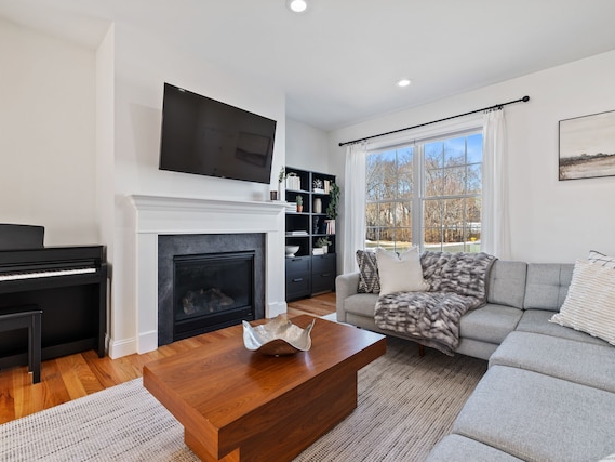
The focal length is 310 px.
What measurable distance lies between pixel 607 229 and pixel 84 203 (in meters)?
4.68

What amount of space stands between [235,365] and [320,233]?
3.38m

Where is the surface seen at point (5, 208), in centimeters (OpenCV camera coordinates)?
(-237, -18, 241)

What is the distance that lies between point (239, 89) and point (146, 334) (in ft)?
8.34

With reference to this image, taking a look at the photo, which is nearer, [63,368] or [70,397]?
[70,397]

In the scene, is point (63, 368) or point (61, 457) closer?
point (61, 457)

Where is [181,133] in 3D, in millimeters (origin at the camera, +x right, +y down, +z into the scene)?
(-1105, -848, 2699)

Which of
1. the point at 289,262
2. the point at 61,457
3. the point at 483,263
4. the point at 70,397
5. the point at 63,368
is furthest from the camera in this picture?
the point at 289,262

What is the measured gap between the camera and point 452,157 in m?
3.87

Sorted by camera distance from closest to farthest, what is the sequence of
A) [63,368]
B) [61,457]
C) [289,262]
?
[61,457], [63,368], [289,262]

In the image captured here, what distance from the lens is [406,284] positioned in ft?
9.18

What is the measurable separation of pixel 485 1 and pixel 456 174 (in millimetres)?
1971

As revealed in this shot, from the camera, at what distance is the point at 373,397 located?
1.91m

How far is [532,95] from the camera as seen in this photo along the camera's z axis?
3.17m

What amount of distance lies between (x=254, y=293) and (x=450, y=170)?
2804 millimetres

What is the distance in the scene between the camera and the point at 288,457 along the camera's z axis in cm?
139

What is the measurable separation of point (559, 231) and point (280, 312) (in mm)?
2977

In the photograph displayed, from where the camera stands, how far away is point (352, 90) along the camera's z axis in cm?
361

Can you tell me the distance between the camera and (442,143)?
394cm

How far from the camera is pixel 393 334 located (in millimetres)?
2524

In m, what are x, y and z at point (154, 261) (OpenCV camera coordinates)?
(-1.31, 0.26, 2.63)

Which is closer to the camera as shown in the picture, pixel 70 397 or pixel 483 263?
pixel 70 397

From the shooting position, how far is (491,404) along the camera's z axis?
46.6 inches
